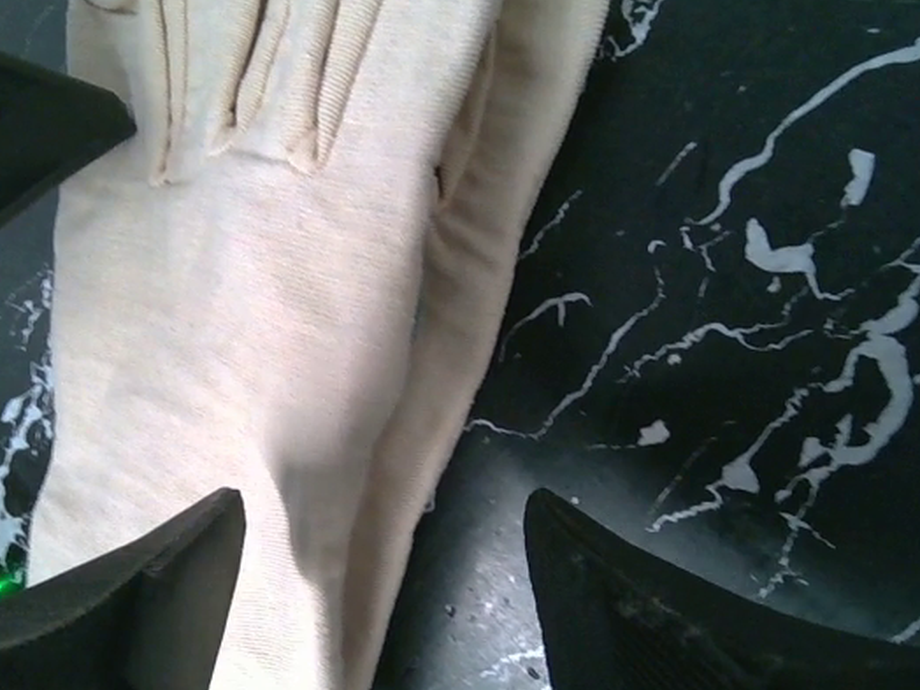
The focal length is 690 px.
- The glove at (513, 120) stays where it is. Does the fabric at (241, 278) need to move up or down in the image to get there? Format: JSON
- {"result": "up"}
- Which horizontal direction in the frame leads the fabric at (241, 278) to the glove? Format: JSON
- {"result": "right"}
